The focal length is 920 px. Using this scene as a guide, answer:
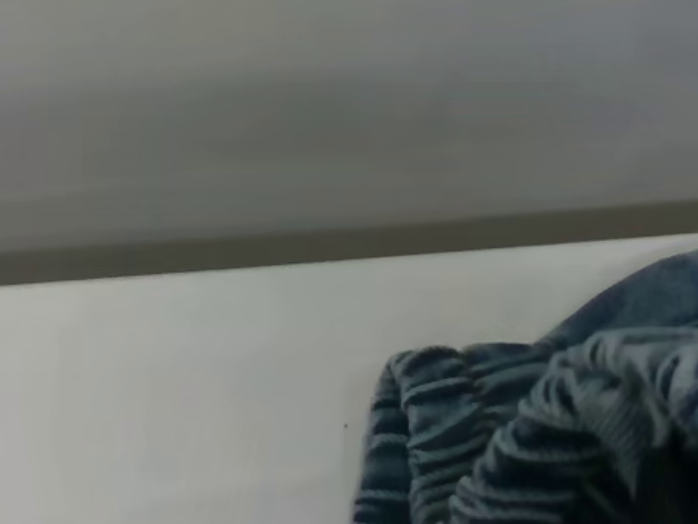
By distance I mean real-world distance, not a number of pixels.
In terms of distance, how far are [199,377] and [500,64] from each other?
5.11 inches

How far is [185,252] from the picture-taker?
29.3cm

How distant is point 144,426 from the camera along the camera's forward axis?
222 millimetres

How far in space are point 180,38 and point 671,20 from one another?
0.141 m

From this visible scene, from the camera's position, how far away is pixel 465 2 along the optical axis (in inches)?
10.50

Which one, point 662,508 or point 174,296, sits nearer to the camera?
point 662,508

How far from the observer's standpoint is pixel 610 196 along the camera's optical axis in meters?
0.302

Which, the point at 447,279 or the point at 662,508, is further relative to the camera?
the point at 447,279

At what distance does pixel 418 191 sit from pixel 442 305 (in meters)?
0.061

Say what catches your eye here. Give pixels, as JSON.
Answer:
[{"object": "ruched waistband", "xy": [494, 512]}]

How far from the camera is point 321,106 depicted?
27.8 cm

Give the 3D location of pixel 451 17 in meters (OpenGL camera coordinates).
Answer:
(0.030, 0.070, -0.270)

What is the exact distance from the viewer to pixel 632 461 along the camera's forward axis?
125 mm

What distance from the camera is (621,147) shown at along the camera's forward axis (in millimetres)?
292

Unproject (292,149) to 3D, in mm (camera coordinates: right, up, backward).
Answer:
(-17, 34, -280)

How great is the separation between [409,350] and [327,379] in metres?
0.022

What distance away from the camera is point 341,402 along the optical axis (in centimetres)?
22.6
